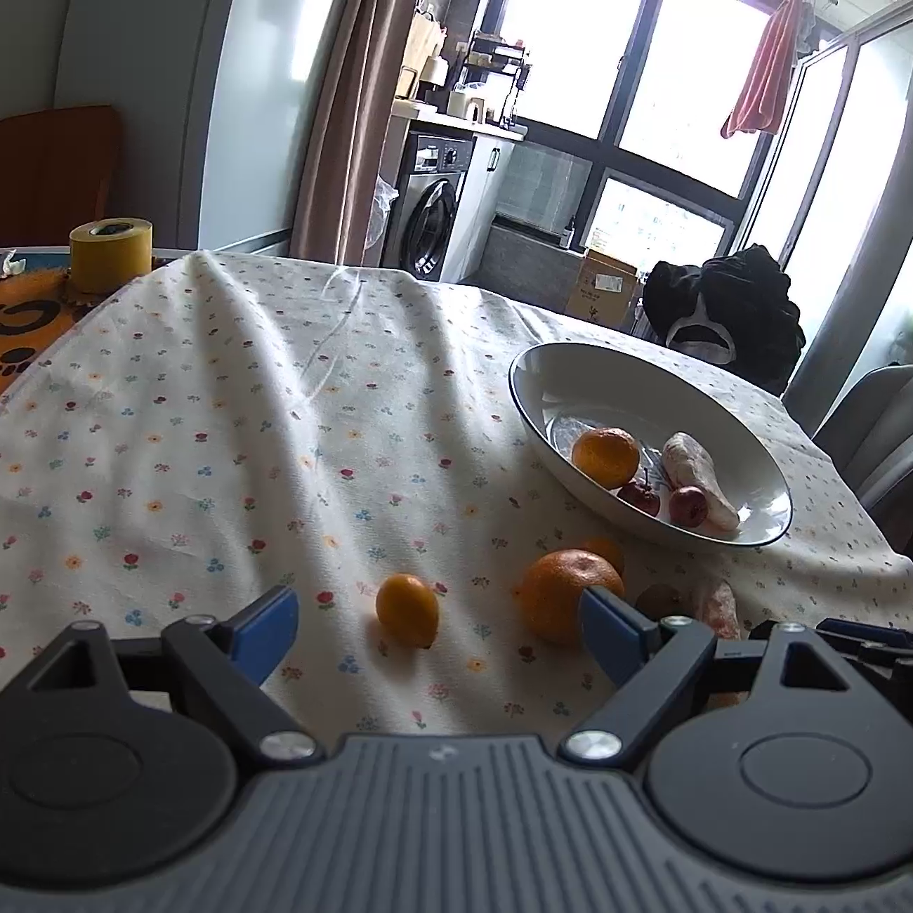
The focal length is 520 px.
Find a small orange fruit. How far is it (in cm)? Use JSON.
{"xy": [554, 581], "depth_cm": 19.9}
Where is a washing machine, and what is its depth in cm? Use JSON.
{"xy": [433, 163], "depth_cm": 157.5}
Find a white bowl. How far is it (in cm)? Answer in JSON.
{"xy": [566, 388], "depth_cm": 35.8}
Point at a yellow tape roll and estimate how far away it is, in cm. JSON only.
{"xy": [109, 251], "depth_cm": 34.7}
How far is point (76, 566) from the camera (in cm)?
17.5
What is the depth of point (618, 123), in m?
2.177
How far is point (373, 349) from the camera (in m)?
0.373
